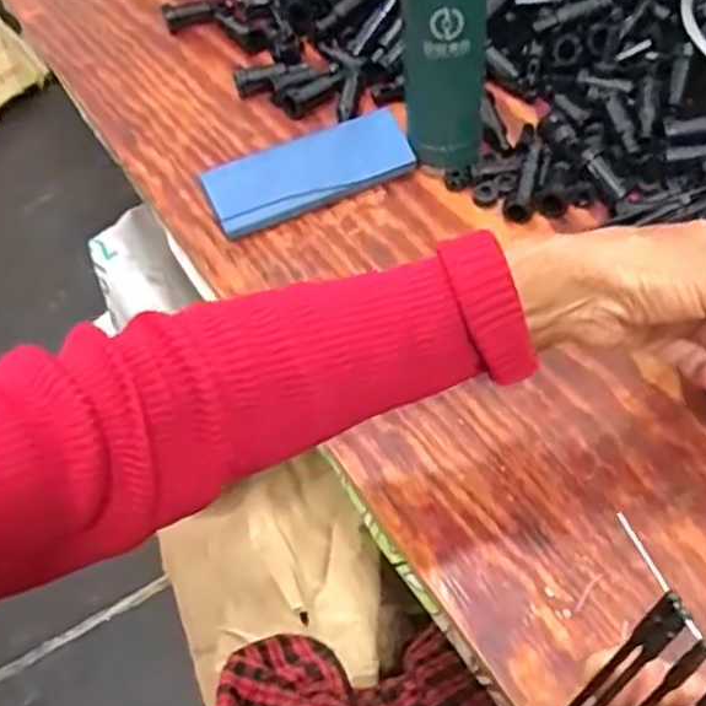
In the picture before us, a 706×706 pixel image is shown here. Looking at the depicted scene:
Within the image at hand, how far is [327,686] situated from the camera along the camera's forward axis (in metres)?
0.58

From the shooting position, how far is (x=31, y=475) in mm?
311

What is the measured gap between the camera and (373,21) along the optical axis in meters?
0.75

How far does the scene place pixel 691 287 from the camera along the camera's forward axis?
375 millimetres

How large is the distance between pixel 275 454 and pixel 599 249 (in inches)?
7.21

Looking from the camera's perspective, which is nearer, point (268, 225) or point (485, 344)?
point (485, 344)

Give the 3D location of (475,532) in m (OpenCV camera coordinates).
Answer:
(0.073, 0.106, 0.474)

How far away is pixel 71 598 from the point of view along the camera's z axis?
1.28 m

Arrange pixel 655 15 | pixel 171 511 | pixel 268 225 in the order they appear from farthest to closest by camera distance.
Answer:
pixel 655 15 > pixel 268 225 > pixel 171 511

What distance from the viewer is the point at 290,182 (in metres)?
0.65

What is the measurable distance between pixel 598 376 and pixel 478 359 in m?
0.18

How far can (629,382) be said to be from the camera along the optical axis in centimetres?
53.0

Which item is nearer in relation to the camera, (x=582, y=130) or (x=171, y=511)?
(x=171, y=511)

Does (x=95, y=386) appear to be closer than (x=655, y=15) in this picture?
Yes

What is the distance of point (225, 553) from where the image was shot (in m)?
1.02

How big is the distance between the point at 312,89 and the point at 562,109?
0.22 m

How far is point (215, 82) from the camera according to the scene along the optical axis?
783mm

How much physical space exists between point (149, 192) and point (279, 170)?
127 mm

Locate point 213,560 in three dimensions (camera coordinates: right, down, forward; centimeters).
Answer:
(-17.4, 26.4, 103.9)

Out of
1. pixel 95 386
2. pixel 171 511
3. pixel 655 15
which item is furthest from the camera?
pixel 655 15

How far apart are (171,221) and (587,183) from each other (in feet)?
1.12

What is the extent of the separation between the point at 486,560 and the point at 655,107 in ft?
1.28

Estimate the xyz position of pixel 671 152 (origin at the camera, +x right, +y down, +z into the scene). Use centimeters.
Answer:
(24.4, -15.2, 62.1)
